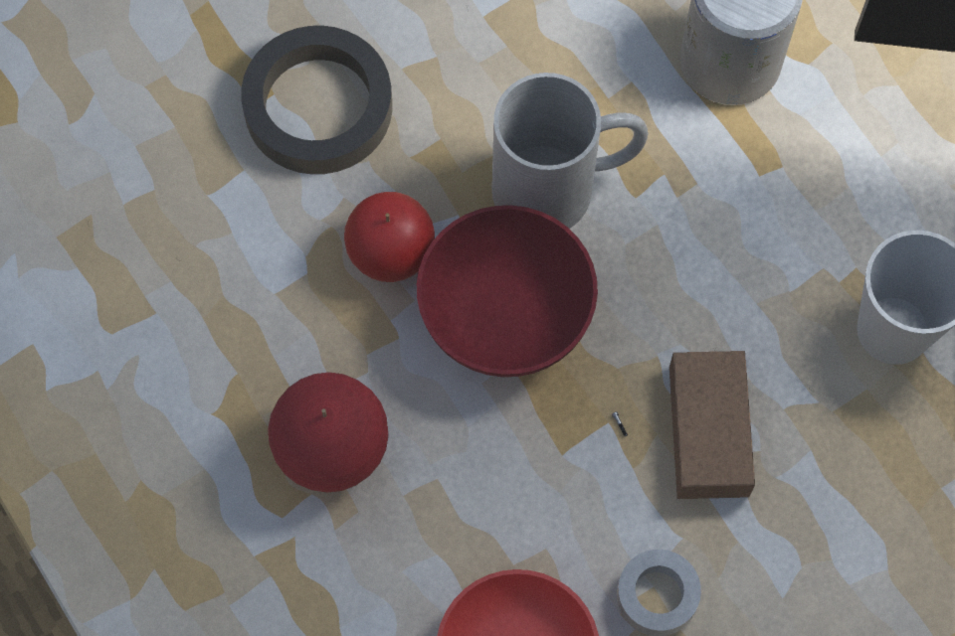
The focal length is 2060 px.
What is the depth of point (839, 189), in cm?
146.5
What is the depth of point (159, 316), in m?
1.430
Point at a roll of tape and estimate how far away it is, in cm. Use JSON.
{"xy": [308, 50], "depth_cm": 148.4}
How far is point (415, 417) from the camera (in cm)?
140.5
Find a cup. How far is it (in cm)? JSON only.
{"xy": [907, 296], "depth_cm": 142.6}
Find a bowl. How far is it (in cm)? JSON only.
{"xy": [506, 290], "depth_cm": 143.3}
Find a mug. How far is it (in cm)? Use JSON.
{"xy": [553, 136], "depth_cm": 145.4}
